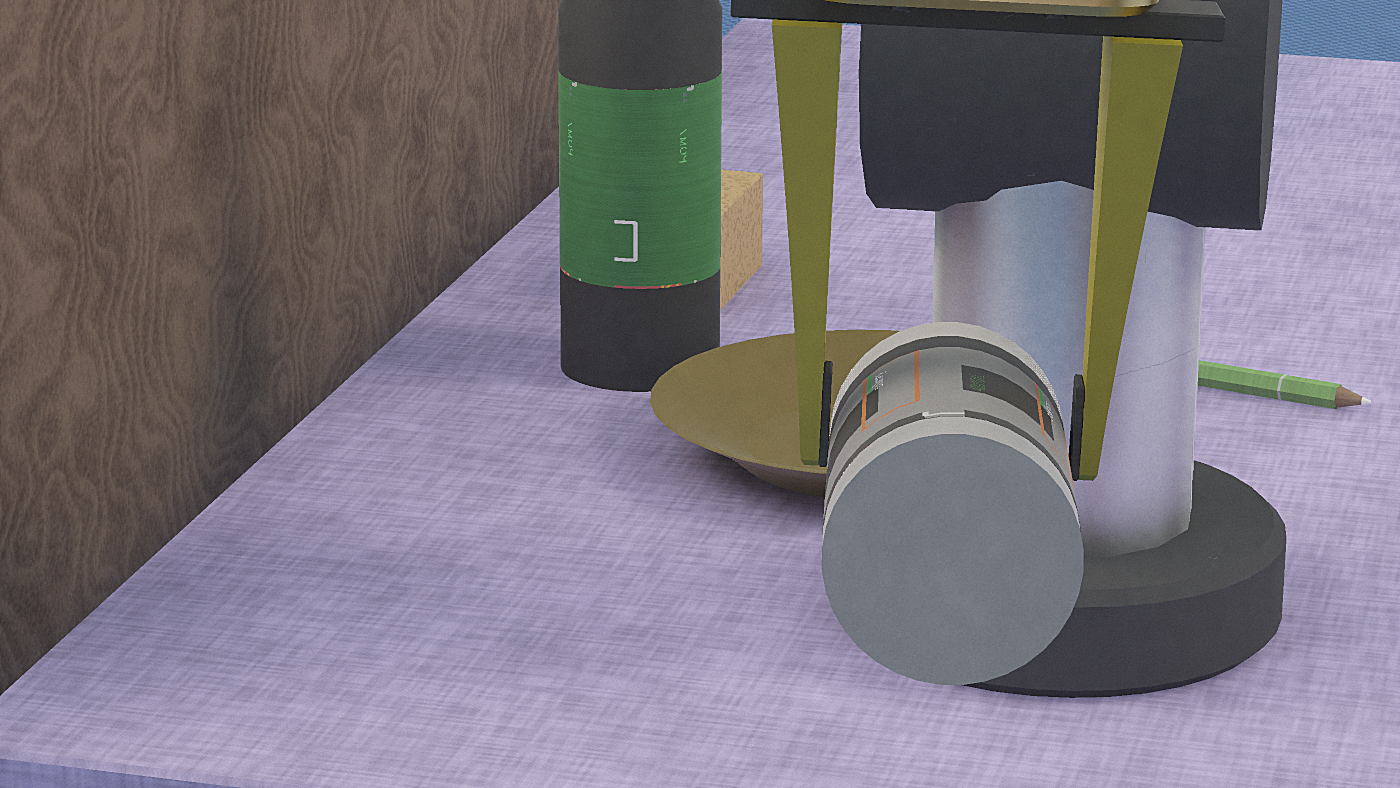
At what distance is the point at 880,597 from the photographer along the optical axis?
0.822 meters

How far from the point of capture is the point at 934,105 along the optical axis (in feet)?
3.667

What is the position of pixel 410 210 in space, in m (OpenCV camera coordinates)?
(-0.125, -0.079, 1.660)

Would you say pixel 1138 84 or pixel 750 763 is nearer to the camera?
pixel 1138 84

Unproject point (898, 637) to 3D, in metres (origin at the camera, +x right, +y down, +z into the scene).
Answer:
(0.043, 0.052, 0.824)

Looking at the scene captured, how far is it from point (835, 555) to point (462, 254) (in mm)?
933

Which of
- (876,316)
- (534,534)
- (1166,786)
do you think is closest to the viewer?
(1166,786)

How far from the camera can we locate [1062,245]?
1135mm

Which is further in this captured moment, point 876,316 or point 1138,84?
point 876,316

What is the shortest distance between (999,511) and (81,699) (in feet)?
1.383

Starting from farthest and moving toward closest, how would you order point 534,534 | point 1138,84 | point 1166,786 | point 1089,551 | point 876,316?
point 876,316 > point 534,534 > point 1089,551 > point 1166,786 > point 1138,84

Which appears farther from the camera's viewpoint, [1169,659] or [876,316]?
[876,316]

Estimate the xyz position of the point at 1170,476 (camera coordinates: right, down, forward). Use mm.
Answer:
(144, 25, 1174)

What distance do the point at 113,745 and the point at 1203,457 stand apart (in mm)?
429

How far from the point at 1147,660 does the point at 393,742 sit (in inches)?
8.92

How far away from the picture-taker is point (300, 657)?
3.873 feet

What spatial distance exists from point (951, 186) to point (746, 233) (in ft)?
1.318

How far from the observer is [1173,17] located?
854 millimetres

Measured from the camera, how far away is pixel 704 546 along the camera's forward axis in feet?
4.170

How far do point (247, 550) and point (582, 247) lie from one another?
0.208 metres

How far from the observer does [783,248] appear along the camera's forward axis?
1.592 m

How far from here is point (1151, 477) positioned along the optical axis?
116.8 centimetres

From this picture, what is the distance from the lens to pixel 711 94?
4.584ft
